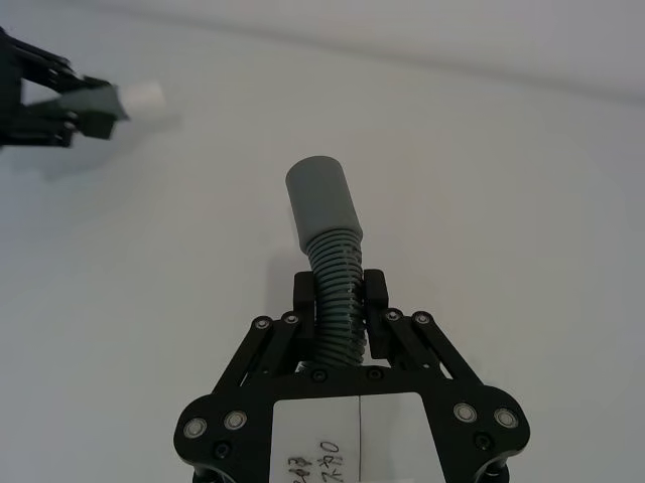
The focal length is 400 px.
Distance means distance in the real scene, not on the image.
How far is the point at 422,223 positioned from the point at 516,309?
2.59 inches

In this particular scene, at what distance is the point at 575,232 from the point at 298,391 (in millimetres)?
186

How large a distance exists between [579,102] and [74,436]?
35.1 centimetres

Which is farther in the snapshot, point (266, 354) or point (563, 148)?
point (563, 148)

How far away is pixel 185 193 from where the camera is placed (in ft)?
0.792

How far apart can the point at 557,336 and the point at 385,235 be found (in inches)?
3.85

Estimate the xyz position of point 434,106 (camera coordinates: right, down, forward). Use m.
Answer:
(0.075, -0.093, 0.270)

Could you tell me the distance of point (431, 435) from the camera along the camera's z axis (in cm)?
9.9

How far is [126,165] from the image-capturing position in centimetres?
25.4

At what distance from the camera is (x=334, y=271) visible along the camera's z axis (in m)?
0.164

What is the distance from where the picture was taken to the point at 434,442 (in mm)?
98

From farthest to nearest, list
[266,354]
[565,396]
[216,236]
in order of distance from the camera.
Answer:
1. [216,236]
2. [565,396]
3. [266,354]

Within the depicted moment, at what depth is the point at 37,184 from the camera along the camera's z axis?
249 mm

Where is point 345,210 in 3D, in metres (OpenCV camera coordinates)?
(0.009, -0.013, 0.173)

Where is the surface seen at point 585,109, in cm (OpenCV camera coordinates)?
(17.5, -8.9, 26.3)

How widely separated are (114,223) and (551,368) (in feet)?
0.803

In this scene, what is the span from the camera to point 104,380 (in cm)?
18.7

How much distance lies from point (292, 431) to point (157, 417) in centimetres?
10.7

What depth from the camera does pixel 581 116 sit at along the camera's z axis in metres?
0.260

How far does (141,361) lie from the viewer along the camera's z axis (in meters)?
0.191

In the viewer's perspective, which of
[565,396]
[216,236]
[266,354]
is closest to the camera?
[266,354]

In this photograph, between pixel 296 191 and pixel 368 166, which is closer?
pixel 296 191

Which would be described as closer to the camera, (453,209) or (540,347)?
(540,347)
